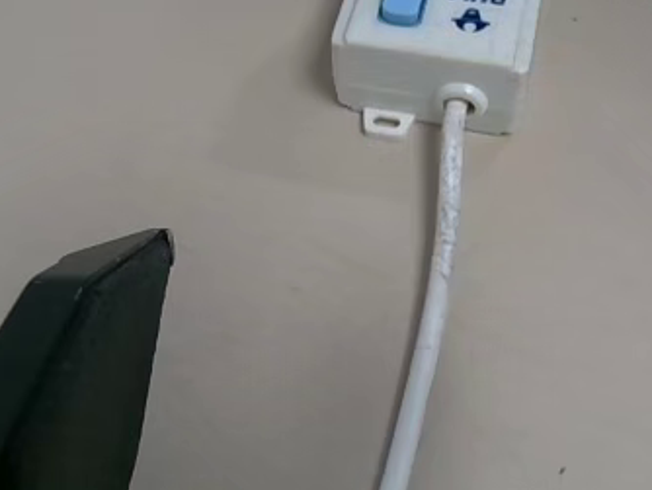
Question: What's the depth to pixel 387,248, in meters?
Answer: 0.224

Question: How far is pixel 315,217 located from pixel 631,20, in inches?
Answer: 5.0

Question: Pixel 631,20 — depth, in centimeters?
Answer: 25.0

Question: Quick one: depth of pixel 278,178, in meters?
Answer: 0.236

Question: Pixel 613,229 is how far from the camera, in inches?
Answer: 8.7

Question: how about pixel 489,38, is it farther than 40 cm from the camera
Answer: no

